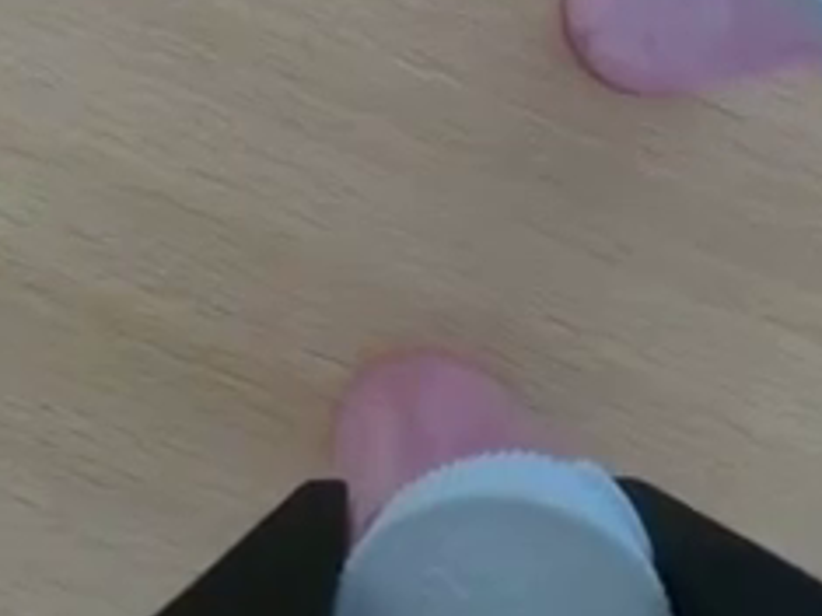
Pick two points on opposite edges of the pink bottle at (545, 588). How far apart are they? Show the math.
True span ≈ 2.4 cm
Endpoints: (337, 588), (662, 588)
Apparent span = 662 - 337 = 325 px
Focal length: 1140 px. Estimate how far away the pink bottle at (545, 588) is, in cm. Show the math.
Distance from the camera = focal length * true span / apparent span = 1140 * 2.4 / 325 = 8.4 cm
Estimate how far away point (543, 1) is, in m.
0.143
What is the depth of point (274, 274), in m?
0.143
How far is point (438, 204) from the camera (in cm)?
14.5
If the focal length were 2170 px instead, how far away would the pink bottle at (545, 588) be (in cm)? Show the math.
Distance from the camera = focal length * true span / apparent span = 2170 * 2.4 / 325 = 16.0 cm
